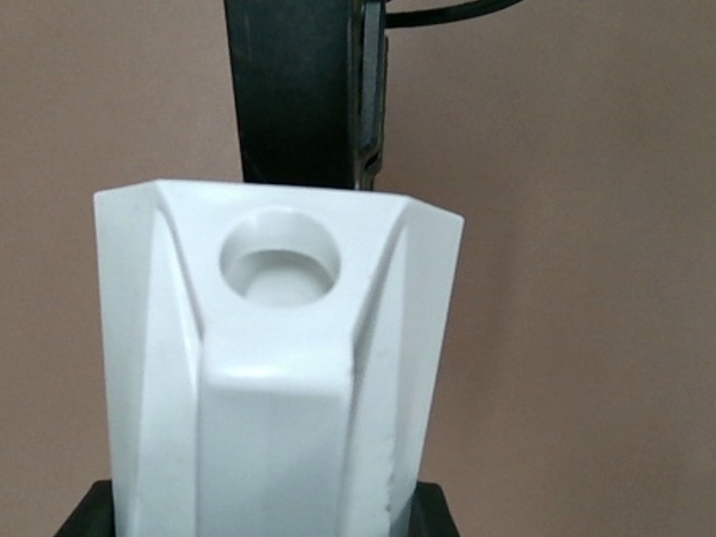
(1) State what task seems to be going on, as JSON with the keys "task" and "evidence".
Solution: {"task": "unclear", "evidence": "Only white and black hardware is visible over a plain brown surface, with no clear object being handled."}
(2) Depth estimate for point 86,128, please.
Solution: approximately 50.9 cm
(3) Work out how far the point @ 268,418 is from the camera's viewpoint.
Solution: approximately 10.4 cm
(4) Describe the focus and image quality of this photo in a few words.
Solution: Slightly soft and grainy.
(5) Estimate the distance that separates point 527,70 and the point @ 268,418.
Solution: approximately 51.8 cm
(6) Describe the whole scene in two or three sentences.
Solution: A white, angular part with a round recess near its top fills the lower left and centre of the view. A black part extends above it to the top edge, with a thin black cable curving off to the right, and smaller black pieces show at the bottom on either side. The background is a plain brown surface with nothing else on it.
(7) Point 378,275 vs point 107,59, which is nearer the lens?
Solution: point 378,275
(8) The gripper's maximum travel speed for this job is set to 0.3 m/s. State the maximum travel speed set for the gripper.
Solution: The maximum travel speed is set to 0.3 m/s.
